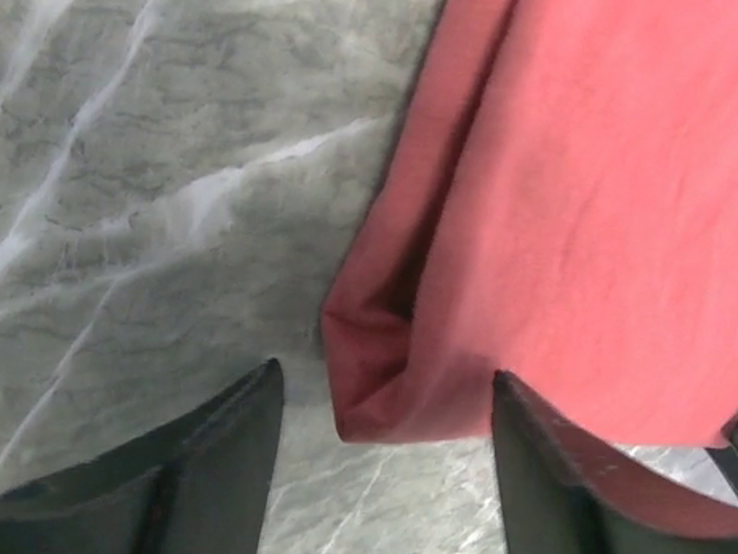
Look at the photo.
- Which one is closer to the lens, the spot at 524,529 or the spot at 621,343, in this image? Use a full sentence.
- Comparing the spot at 524,529 with the spot at 621,343, the nearer to the camera is the spot at 524,529.
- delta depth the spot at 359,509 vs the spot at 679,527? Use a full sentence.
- Seen from the camera, the spot at 359,509 lies further off than the spot at 679,527 by about 14.1 centimetres.
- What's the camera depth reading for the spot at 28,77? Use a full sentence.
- The distance from the camera to the spot at 28,77 is 10.5 centimetres.
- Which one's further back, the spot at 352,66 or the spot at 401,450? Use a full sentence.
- Between the spot at 352,66 and the spot at 401,450, the object deeper in the scene is the spot at 401,450.
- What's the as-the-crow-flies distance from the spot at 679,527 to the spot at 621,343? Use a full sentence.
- The spot at 679,527 and the spot at 621,343 are 15.5 centimetres apart.
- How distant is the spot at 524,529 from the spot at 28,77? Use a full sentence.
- distance from the spot at 28,77 to the spot at 524,529 is roughly 11.1 centimetres
